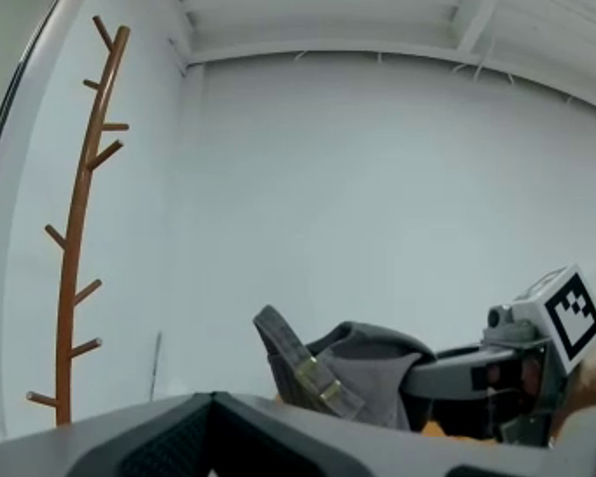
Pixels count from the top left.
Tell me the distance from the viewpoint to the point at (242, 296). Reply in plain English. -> It's roughly 1.37 m from the lens.
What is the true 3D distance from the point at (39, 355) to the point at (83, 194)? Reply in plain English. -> I'd say 0.63 m.
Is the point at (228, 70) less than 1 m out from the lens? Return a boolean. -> False
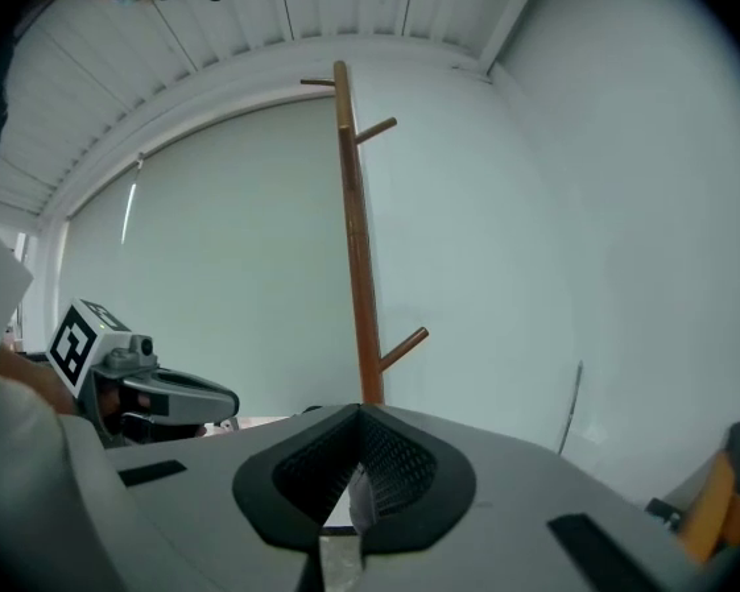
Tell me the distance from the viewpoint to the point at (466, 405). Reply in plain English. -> It's roughly 0.65 m from the lens.
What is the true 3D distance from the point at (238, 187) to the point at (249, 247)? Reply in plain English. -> I'd say 0.36 m.
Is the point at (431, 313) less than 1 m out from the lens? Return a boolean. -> True
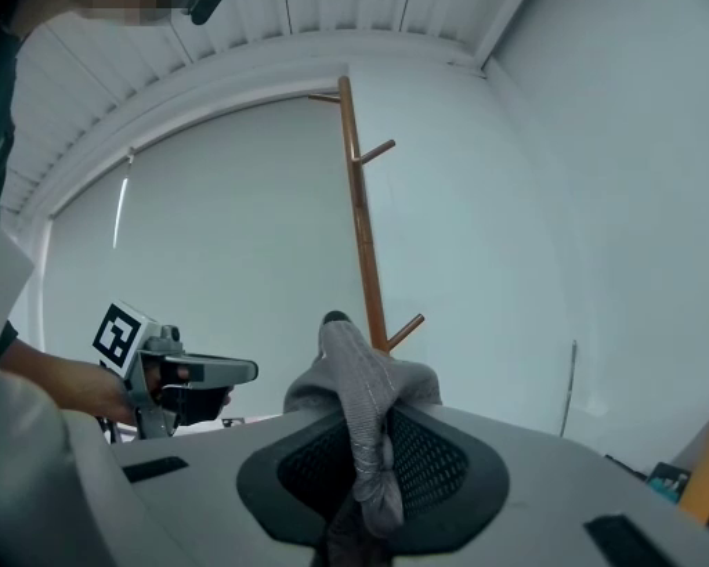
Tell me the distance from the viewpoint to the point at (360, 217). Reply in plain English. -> It's roughly 0.39 m from the lens.
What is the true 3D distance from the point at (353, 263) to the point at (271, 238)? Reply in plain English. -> I'd say 0.42 m.
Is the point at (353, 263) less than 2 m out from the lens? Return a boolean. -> True
